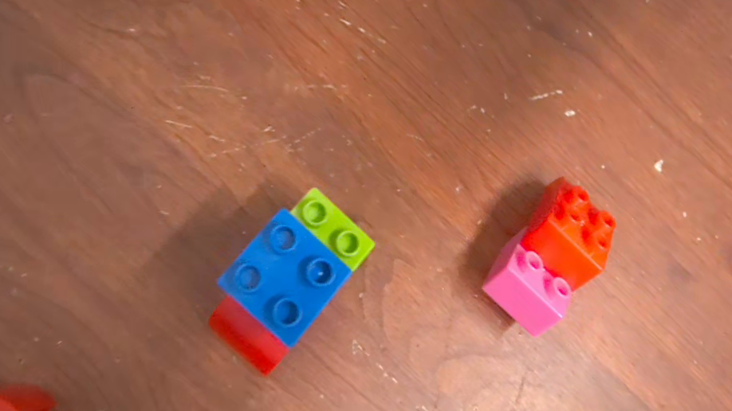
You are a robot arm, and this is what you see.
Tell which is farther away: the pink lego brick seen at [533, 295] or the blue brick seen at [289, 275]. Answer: The pink lego brick.
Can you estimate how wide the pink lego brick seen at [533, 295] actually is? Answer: Approximately 2.4 centimeters.
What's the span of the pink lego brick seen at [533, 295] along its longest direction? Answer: Approximately 3.6 centimeters.
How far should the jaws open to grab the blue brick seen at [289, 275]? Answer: Approximately 3.1 centimeters.
